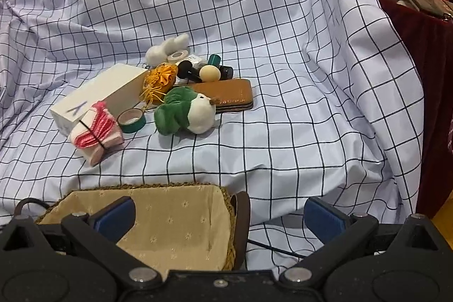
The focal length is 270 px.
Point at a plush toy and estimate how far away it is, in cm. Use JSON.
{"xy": [186, 109], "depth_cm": 34.4}
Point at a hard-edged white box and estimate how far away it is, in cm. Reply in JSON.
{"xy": [117, 85], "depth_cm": 43.8}
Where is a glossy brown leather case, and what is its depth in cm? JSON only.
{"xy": [233, 93], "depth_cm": 43.2}
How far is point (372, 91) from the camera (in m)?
0.30
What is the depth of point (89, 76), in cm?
59.9
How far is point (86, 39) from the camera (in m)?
0.57
